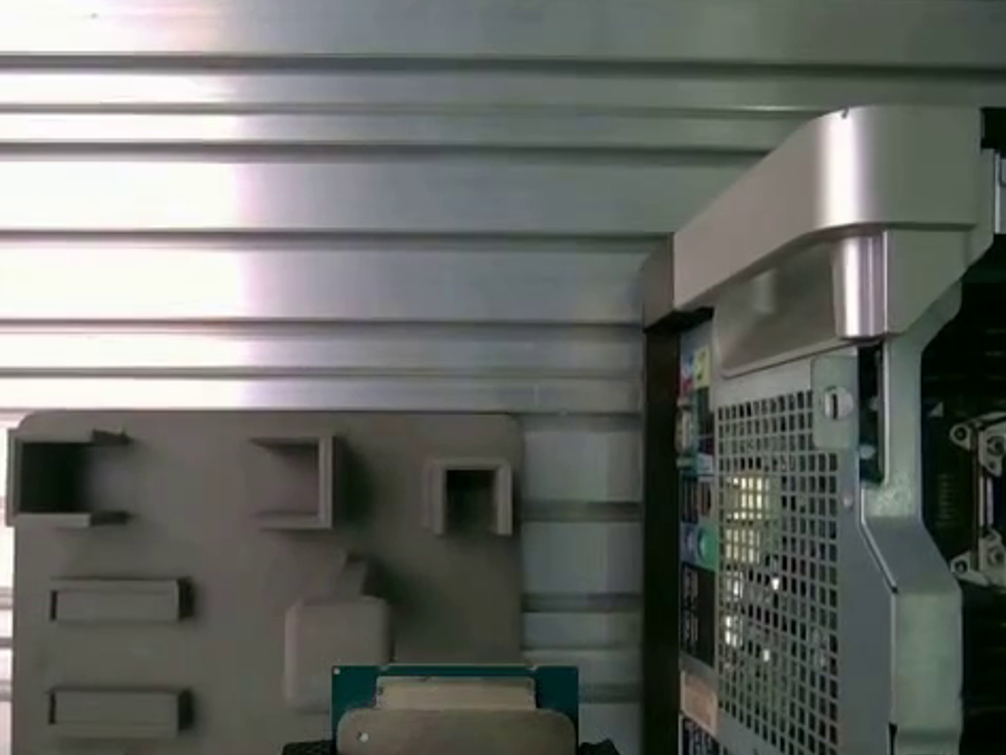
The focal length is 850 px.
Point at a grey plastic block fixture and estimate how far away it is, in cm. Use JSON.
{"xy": [209, 558], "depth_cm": 36.3}
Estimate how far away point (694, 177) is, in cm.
37.6
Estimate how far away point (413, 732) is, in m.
0.15
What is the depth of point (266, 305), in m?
0.37
